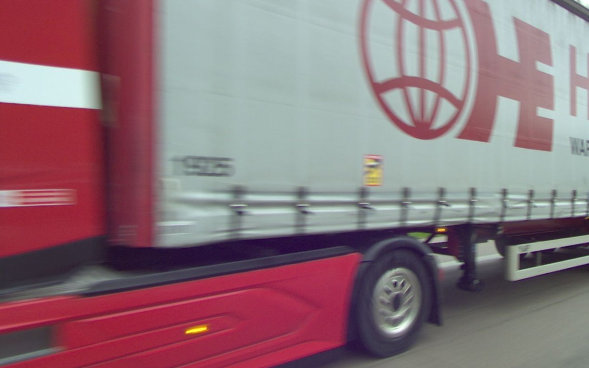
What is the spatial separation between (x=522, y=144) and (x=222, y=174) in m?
3.68

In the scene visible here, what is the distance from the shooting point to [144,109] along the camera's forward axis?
275 cm

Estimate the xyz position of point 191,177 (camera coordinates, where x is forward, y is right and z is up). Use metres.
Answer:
(3.10, -0.66, 0.04)

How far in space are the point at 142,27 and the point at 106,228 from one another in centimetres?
110

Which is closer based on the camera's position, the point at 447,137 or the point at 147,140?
the point at 147,140

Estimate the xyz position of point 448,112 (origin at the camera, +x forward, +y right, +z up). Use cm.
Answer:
(423, 147, 65)

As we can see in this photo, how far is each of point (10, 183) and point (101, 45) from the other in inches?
32.1

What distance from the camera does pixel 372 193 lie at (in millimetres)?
3618

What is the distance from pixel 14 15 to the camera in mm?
2370

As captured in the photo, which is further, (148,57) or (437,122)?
(437,122)

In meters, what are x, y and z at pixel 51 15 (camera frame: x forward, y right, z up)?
(2.46, -1.21, 0.82)

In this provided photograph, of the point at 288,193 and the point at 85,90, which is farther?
the point at 288,193

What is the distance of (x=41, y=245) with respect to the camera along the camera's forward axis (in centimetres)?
246

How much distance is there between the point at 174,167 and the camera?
2821 mm

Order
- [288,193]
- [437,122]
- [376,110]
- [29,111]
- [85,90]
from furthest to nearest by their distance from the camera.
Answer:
1. [437,122]
2. [376,110]
3. [288,193]
4. [85,90]
5. [29,111]

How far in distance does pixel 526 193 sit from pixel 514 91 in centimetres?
113

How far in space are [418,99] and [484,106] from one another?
1091 millimetres

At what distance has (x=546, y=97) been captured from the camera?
536cm

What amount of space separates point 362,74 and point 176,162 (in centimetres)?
164

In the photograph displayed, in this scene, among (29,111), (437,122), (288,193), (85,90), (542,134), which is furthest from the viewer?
(542,134)

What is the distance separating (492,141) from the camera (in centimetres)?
467

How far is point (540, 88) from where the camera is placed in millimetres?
5285

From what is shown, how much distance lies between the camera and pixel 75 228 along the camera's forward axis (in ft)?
8.35
